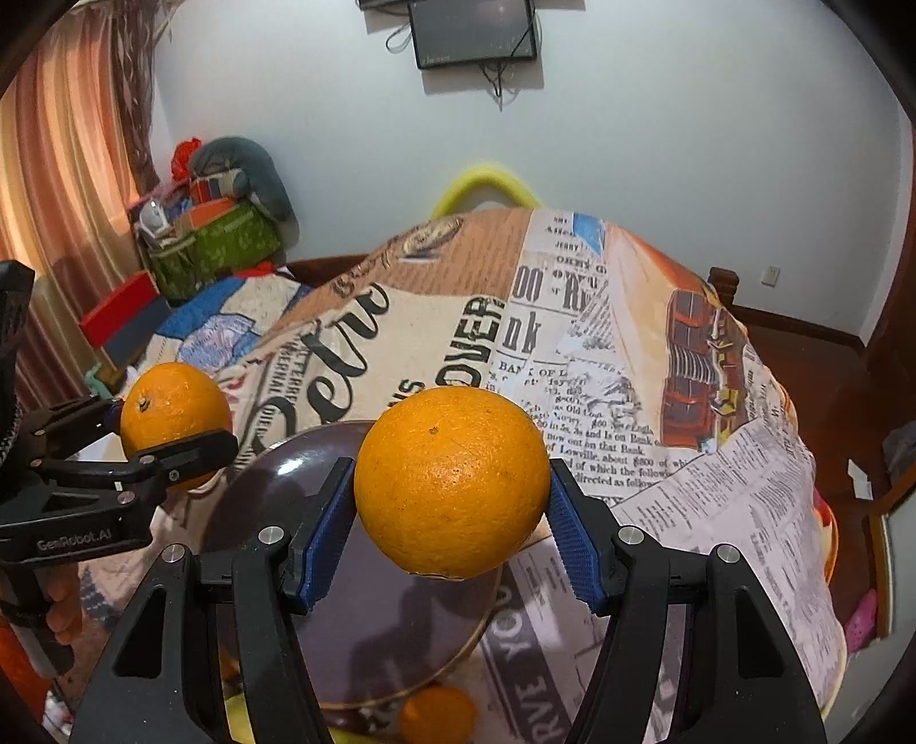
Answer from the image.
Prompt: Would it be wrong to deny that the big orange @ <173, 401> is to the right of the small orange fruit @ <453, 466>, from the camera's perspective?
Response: no

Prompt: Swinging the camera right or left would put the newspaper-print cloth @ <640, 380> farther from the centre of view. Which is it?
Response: left

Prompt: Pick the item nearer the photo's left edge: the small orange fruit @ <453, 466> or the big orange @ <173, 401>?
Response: the big orange

